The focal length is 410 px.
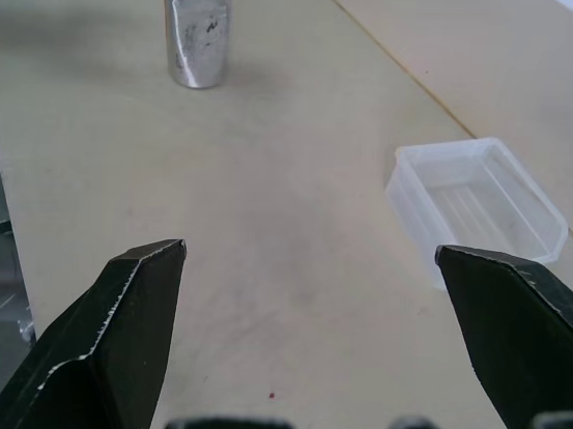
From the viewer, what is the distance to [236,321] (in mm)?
250

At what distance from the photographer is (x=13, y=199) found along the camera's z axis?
0.269 m

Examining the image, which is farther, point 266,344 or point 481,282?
point 266,344

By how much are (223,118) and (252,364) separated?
0.212 m

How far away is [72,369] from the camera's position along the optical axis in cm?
5.6

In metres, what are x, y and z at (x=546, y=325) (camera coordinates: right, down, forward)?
(0.042, 0.018, 0.067)

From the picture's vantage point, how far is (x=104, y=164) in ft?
0.990

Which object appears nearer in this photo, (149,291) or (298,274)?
(149,291)

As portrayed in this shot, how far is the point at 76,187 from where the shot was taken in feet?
0.936

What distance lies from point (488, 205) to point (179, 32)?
0.945 feet

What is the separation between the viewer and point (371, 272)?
0.951ft

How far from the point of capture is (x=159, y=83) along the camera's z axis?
36.8cm

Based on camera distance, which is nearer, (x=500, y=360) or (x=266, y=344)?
(x=500, y=360)

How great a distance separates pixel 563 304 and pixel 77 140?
32.7cm

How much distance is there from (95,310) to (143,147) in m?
0.276

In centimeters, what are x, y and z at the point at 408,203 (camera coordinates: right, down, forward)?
(9.3, -0.8, 31.5)

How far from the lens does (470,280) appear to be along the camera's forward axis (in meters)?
0.090

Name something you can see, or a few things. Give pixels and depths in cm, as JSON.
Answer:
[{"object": "box", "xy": [476, 203], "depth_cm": 34.2}]
